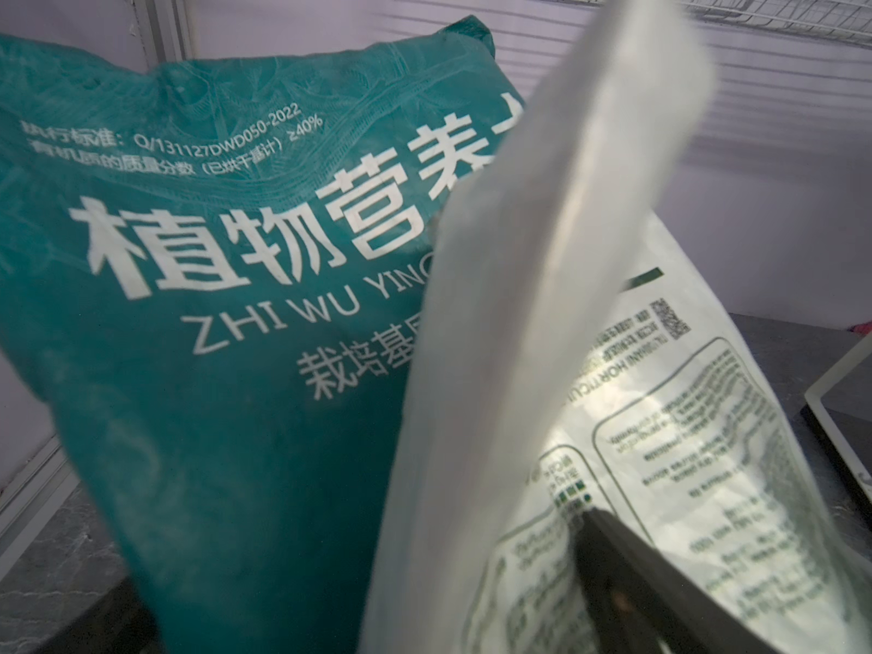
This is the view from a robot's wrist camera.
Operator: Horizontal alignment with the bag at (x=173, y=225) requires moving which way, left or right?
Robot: It's left for the bag at (x=173, y=225).
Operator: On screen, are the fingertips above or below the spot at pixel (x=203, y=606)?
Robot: The fingertips appear above the spot at pixel (x=203, y=606) in the image.
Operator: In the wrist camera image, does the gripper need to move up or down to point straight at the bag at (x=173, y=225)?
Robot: The answer is up.
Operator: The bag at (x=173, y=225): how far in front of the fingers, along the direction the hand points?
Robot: 1.5 in more.
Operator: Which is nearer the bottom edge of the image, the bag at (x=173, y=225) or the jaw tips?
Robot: The jaw tips are nearer the bottom of the image than the bag at (x=173, y=225).
